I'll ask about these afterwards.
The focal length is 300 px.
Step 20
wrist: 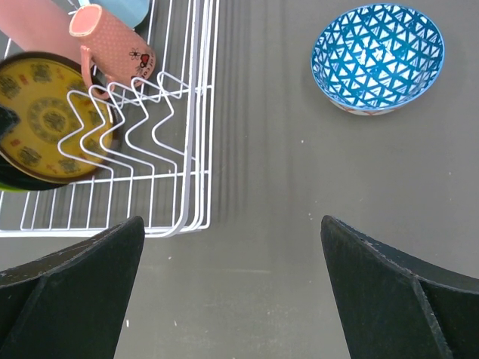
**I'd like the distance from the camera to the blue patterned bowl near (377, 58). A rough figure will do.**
About 13 inches

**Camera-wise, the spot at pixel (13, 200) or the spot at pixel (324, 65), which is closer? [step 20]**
The spot at pixel (324, 65)

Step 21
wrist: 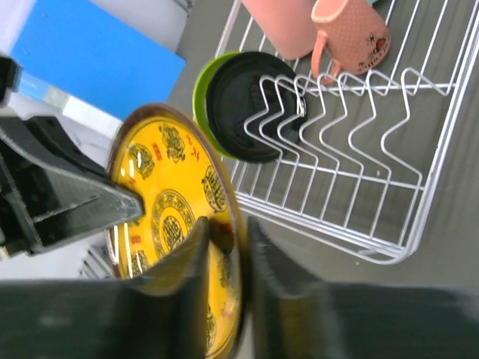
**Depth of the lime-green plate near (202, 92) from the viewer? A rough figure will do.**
About 15 inches

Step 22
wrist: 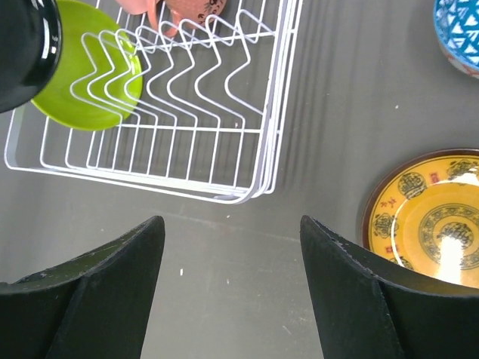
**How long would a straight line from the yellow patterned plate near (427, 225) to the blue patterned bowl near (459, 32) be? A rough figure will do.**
About 7 inches

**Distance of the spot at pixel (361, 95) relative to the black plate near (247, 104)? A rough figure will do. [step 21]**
About 6 inches

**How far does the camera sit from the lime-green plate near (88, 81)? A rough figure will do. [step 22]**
About 14 inches

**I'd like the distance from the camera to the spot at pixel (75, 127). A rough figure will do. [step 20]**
About 14 inches

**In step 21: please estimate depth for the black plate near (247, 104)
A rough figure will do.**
About 16 inches

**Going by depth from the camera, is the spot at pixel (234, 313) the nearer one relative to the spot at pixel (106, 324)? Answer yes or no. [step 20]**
No

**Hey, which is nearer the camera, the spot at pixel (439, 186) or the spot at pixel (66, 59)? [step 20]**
The spot at pixel (439, 186)

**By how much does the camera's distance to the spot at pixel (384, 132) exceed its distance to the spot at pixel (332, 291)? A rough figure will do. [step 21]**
About 13 inches

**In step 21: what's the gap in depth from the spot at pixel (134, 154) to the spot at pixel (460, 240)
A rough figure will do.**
About 3 inches

